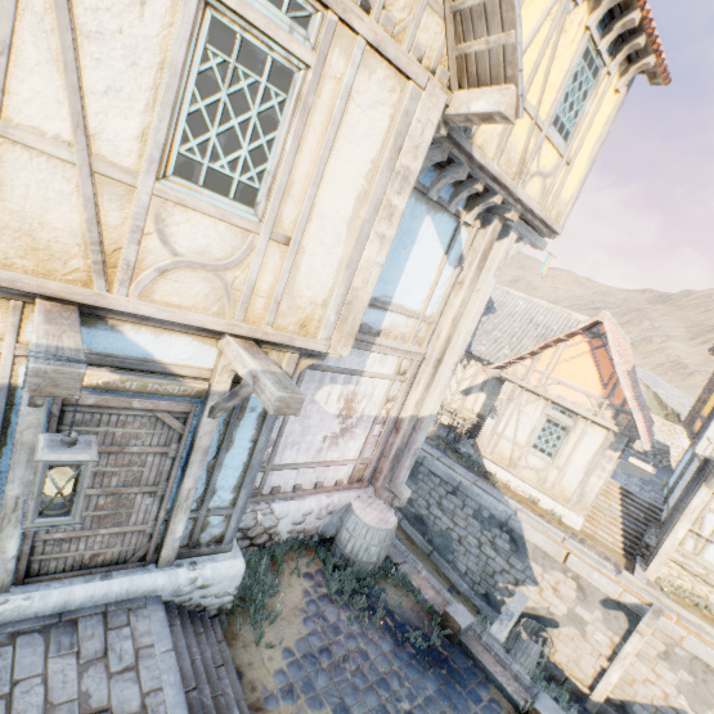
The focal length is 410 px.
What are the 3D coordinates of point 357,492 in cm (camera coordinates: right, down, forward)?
(2, 269, 806)

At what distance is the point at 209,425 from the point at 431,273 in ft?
14.5

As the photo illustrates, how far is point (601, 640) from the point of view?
10289mm

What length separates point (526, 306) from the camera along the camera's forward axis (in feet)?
58.5

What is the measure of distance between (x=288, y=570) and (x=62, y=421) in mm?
4526

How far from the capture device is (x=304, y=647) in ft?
18.3

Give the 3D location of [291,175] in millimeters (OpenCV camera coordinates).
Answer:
(-591, -1654, 3879)

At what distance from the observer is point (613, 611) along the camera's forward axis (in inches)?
401

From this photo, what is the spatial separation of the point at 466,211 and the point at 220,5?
184 inches

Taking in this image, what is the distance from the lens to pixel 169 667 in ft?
13.4

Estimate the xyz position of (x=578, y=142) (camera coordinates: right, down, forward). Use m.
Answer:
(3.81, -3.67, 7.05)

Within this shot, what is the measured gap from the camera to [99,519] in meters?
4.32

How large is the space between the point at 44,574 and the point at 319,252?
430cm

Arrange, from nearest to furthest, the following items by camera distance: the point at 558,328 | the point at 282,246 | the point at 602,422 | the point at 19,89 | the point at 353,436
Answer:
the point at 19,89
the point at 282,246
the point at 353,436
the point at 602,422
the point at 558,328

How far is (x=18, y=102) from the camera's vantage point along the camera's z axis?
111 inches

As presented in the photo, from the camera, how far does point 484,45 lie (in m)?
4.16

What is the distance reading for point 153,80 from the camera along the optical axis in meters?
3.12

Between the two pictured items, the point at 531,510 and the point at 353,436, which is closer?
the point at 353,436

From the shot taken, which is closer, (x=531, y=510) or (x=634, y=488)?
(x=531, y=510)

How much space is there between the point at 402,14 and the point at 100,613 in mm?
6762

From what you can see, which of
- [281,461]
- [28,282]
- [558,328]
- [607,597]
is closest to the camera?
[28,282]

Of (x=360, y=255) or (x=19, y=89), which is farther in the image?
(x=360, y=255)

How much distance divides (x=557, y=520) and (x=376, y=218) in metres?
12.2
